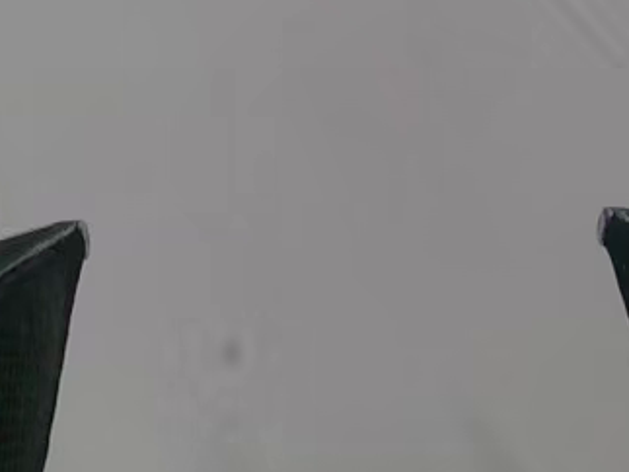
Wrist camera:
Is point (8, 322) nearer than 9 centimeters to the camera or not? yes
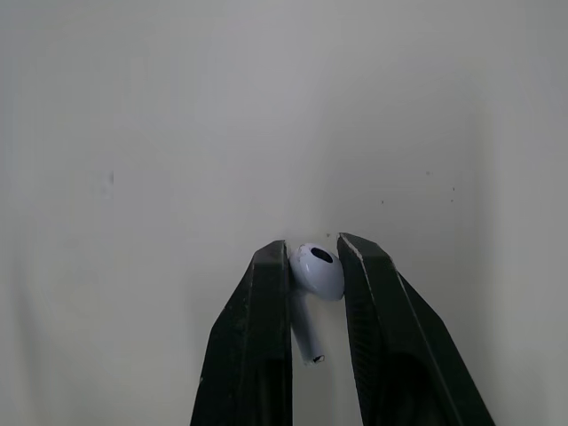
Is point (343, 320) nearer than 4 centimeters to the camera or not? no
